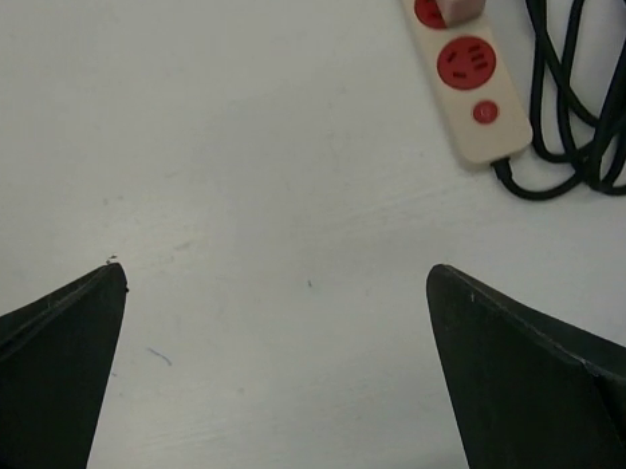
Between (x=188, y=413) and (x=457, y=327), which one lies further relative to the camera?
(x=188, y=413)

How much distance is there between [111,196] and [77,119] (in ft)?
0.251

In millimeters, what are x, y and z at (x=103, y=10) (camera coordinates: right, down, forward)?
(-182, -195, 439)

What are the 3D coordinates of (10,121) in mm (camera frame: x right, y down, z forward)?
(-274, -102, 454)

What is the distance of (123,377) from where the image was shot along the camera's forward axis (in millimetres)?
423

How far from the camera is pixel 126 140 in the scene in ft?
1.411

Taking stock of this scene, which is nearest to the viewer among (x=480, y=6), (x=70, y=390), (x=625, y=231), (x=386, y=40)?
(x=70, y=390)

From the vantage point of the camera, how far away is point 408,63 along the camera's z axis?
387 millimetres

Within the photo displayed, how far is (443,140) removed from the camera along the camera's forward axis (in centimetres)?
38.1

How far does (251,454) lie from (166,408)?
0.076m

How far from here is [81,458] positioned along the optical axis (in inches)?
4.62

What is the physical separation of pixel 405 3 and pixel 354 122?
89 millimetres

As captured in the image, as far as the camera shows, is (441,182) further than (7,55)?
No

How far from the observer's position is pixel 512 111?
0.344 meters

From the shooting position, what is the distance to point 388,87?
39.0 centimetres

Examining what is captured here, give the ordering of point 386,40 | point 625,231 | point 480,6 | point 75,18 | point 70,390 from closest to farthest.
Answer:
point 70,390 < point 480,6 < point 625,231 < point 386,40 < point 75,18

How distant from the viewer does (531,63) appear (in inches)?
14.64

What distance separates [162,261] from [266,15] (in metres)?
0.213

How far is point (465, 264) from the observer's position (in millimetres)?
376

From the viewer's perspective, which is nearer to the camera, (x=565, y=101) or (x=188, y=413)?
(x=565, y=101)

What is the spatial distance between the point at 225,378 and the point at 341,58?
260 mm

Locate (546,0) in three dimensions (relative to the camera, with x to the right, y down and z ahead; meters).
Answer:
(0.163, -0.164, 0.371)

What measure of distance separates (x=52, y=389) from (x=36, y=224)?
0.394 metres
